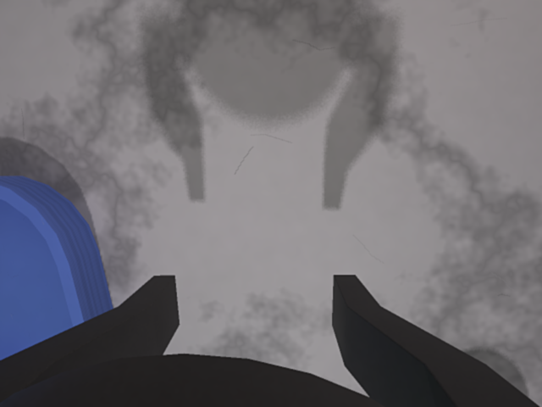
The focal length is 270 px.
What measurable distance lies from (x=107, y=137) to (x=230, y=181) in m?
0.07

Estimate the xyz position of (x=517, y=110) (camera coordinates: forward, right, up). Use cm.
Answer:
(13.0, 11.6, 4.4)

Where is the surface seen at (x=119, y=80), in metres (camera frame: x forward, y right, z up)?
(0.144, -0.080, 0.064)

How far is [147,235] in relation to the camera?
0.16 metres

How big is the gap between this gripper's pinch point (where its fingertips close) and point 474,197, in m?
0.12

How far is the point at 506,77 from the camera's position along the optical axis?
128mm

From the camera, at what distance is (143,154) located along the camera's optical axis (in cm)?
14.9

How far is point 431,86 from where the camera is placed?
0.13 meters

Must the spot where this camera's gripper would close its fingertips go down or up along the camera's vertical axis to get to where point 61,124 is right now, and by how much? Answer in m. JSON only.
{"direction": "up", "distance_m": 0.082}

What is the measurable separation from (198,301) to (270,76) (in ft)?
0.42

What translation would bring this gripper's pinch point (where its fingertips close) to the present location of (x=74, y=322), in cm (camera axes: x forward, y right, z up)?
(3.5, -9.6, -2.4)

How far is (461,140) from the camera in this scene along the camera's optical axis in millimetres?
134

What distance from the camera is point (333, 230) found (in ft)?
0.48

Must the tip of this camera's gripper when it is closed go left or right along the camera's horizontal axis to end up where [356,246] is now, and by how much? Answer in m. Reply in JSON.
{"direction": "right", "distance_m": 0.052}

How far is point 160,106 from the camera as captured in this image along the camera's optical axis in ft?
0.47

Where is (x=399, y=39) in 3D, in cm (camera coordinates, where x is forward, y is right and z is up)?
(13.0, 6.1, 7.7)

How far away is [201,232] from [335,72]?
10.8cm

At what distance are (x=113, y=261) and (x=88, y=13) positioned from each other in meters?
0.13

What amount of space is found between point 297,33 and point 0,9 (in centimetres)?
15.7

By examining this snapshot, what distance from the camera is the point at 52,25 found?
143 millimetres

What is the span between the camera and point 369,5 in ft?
0.42

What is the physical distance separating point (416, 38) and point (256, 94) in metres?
0.08
